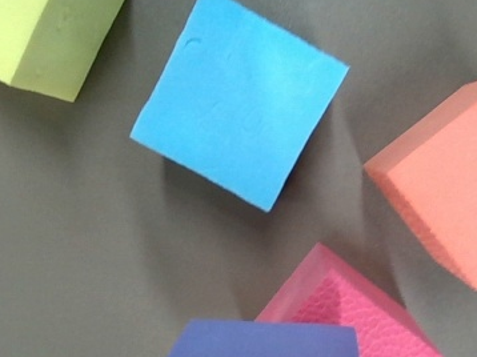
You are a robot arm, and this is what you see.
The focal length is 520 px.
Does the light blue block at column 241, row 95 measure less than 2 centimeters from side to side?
No
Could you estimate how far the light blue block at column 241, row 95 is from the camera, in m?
Approximately 0.19 meters
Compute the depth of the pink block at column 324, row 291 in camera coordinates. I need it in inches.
Approximately 8 inches
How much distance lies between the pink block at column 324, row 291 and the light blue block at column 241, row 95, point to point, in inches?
Approximately 3 inches
